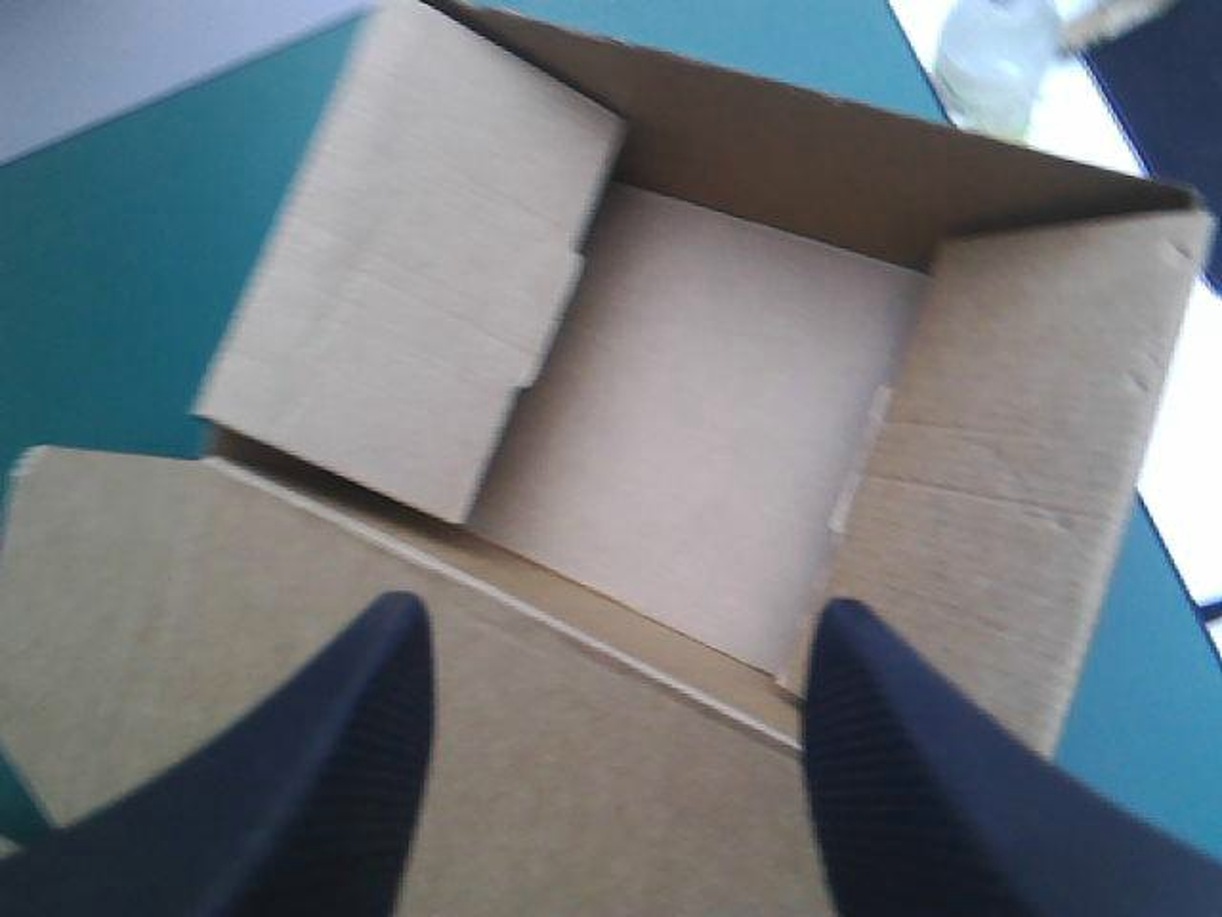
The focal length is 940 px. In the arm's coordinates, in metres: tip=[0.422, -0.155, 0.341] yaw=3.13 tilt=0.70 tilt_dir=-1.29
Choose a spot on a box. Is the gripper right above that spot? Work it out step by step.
Box: at (707, 384)
Spot straight below the gripper: (762, 694)
Gap right in the image ≈ -0.019 m
Gap up in the image ≈ 0.129 m
Image right, in the arm's axes = (cos(yaw), sin(yaw)) = (cos(3.13), sin(3.13)) = (-1.000, 0.012)
Image up, in the arm's axes = (-sin(yaw), cos(yaw)) = (-0.012, -1.000)
Move = gap right × image right + gap up × image up = -0.019 × (-1.000, 0.012) + 0.129 × (-0.012, -1.000) = (0.017, -0.129) m
Target = tip + move = (0.422, -0.155) + (0.017, -0.129) = (0.439, -0.284) m
Length of the move = √(0.017² + (-0.129)²) = 0.130 m
Lined up (within 0.02 m)? 0.130 ≥ 0.02, so no
